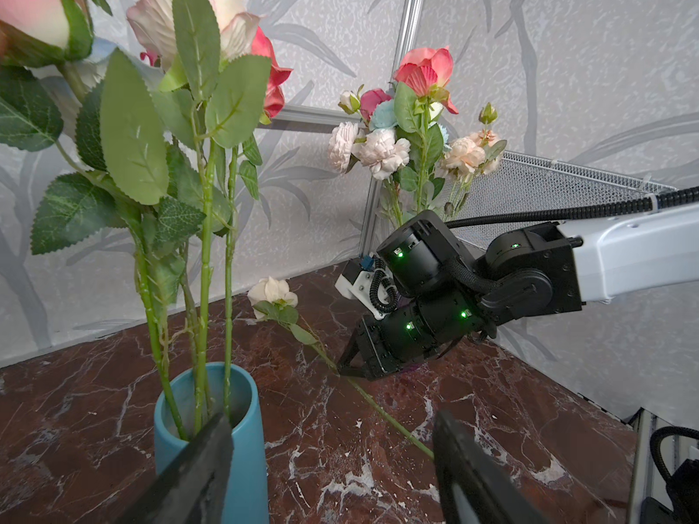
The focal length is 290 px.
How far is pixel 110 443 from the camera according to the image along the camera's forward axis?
36.8 cm

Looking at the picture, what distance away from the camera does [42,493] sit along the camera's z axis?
0.312m

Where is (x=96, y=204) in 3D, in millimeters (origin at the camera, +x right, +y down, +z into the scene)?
(-134, -29, 146)

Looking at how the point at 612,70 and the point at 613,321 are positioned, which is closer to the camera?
the point at 612,70

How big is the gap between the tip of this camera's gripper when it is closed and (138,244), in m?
0.162

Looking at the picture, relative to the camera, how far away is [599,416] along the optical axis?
573 millimetres

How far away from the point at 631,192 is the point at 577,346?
0.308 m

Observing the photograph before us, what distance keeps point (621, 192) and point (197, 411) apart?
715mm

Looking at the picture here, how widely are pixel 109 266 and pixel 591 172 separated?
35.77 inches

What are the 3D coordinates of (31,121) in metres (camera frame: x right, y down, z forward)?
(-0.152, -0.063, 0.130)

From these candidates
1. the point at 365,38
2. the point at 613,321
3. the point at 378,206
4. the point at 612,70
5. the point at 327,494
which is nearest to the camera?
the point at 327,494

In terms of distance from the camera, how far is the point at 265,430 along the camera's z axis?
1.393 ft

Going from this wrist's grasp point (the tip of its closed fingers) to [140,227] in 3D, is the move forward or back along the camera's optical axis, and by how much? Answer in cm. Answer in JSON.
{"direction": "forward", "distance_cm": 7.7}

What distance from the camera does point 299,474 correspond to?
385 millimetres

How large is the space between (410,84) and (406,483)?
508 mm

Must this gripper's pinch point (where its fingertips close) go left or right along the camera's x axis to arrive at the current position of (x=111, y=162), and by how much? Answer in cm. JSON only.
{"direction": "left", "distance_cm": 10.7}

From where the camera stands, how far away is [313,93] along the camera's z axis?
669 mm

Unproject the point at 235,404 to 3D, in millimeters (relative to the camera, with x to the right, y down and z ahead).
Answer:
(-99, 115, 247)

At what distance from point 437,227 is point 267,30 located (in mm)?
520

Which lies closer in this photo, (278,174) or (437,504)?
(437,504)

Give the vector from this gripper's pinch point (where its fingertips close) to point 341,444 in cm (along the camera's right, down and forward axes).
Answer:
(-0.6, 19.9, 33.5)

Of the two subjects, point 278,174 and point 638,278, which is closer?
point 638,278

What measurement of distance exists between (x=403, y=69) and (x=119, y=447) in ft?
1.991

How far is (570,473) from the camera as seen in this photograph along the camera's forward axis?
1.522ft

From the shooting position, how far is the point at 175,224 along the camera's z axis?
0.149 meters

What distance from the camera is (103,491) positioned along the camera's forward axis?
1.066 ft

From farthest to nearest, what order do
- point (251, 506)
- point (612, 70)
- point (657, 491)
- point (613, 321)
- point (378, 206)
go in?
point (378, 206)
point (613, 321)
point (612, 70)
point (657, 491)
point (251, 506)
